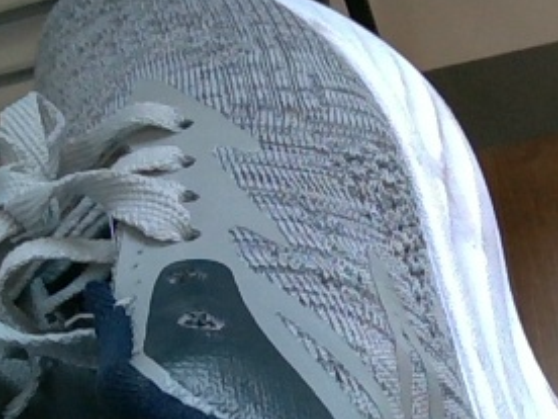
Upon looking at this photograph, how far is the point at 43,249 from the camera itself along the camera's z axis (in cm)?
13.2

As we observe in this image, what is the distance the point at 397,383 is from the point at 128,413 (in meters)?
0.036

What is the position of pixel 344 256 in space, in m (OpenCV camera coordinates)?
(0.010, 0.007, 0.121)

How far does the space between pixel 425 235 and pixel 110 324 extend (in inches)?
2.21

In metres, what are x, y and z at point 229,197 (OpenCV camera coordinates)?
(-0.008, -0.002, 0.128)

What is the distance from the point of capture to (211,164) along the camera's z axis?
13.6cm

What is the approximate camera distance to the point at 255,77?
0.154 metres

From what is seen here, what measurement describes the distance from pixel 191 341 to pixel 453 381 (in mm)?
43

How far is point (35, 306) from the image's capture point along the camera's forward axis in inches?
5.17

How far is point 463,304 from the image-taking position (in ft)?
0.429

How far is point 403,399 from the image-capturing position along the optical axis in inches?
3.89

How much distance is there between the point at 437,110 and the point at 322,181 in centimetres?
5.1

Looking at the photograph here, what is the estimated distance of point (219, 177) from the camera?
0.435ft

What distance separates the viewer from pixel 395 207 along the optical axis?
0.132m

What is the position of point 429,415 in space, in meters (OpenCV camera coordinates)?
(0.020, 0.028, 0.106)

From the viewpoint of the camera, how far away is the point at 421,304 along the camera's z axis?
120 mm

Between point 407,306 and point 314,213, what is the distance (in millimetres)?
21
